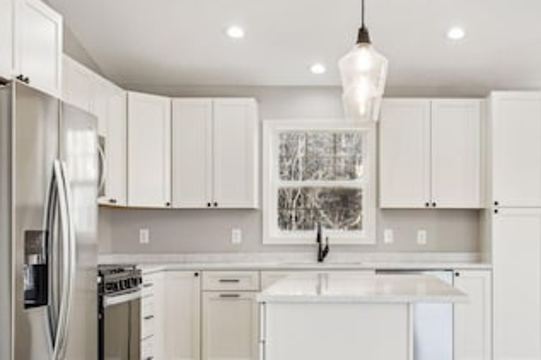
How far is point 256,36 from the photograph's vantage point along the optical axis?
4.48 metres

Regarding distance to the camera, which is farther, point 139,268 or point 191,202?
point 191,202

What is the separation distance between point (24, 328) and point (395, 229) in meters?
3.25

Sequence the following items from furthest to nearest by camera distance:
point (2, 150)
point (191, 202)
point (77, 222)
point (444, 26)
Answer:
1. point (191, 202)
2. point (444, 26)
3. point (77, 222)
4. point (2, 150)

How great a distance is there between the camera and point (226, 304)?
15.1 feet

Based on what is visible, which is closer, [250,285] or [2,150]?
[2,150]

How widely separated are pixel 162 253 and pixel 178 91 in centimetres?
140

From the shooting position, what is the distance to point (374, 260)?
16.1 ft

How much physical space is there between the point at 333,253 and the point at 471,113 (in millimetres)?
1646

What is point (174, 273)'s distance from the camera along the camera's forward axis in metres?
4.68

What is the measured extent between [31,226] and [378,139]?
3.11 meters

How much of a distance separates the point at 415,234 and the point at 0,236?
3.42 metres

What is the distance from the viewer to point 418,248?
494cm

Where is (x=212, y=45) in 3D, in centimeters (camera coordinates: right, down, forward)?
(-41, -100, 465)

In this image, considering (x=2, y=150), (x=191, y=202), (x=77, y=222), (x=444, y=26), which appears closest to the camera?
(x=2, y=150)

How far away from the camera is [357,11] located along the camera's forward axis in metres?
4.10

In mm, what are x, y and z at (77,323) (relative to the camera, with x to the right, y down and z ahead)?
(-873, 668, 2854)

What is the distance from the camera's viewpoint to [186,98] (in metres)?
5.21

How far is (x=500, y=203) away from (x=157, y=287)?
2677 mm

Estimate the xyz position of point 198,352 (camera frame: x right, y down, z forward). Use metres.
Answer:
(-0.54, 1.33, 4.60)

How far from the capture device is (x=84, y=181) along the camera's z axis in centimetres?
296

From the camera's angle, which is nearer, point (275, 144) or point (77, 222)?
point (77, 222)

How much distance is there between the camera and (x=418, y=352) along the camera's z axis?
4.34m
